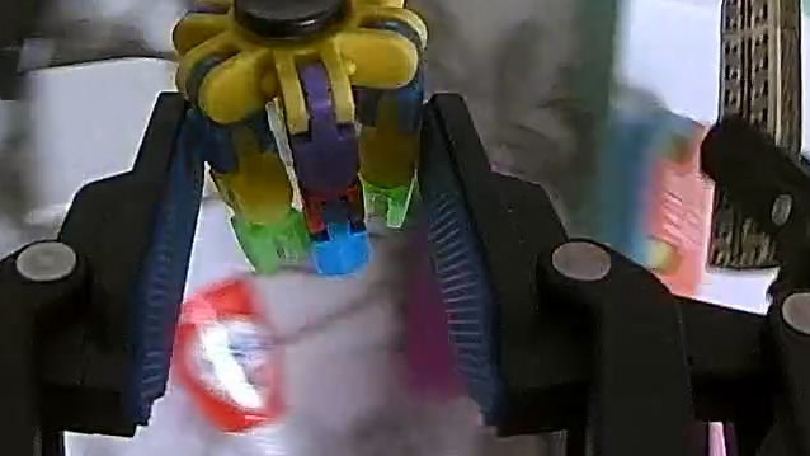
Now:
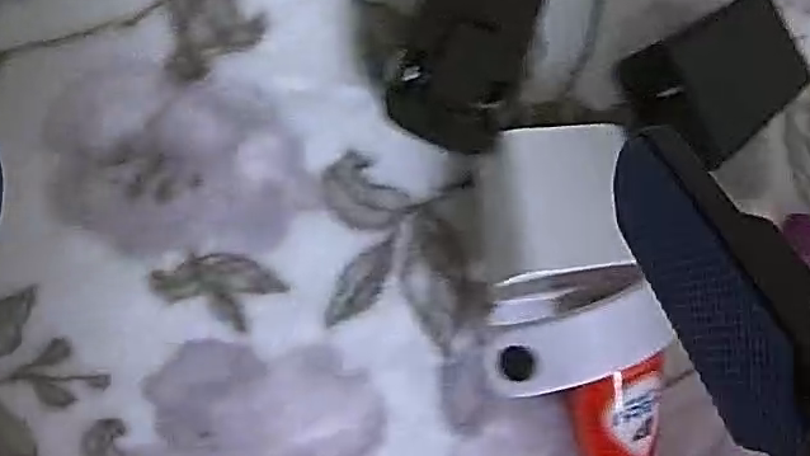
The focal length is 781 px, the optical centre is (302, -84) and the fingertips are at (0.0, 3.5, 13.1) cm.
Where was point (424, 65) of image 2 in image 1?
out of view
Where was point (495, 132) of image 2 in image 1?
[24, 73]
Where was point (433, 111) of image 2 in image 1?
out of view
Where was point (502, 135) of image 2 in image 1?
[32, 76]
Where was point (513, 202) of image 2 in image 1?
[49, 142]
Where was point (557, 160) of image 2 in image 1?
[91, 97]
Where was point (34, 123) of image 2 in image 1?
out of view
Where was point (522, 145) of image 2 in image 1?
[55, 84]
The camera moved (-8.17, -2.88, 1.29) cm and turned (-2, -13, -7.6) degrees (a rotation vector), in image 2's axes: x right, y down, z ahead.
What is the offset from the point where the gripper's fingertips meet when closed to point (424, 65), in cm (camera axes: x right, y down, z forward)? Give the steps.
In image 1: out of view, so can't triangulate
Depth ≈ 19.8 cm
Right of the camera = (x − centre x) × depth / focal length = (424 − 302) × 19.8 / 781 = 3.1 cm
Down from the camera = (y − centre y) × depth / focal length = (65 − (-84)) × 19.8 / 781 = 3.8 cm
From the fingertips = (right, down, depth) − fingertips = (3.1, 3.8, 19.8) − (0.0, 3.5, 13.1) = (3.1, 0.3, 6.7) cm
Between the fingers? no
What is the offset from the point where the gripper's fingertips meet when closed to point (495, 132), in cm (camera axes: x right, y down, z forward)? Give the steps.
In image 1: (24, 73)
Lens distortion: too large to triangulate
Depth ≈ 19.3 cm
Right of the camera ≈ 5.0 cm
Down from the camera ≈ 5.6 cm
From the fingertips = (right, down, depth) − fingertips = (5.0, 5.6, 19.3) − (0.0, 3.5, 13.1) = (5.0, 2.1, 6.2) cm
Between the fingers? no
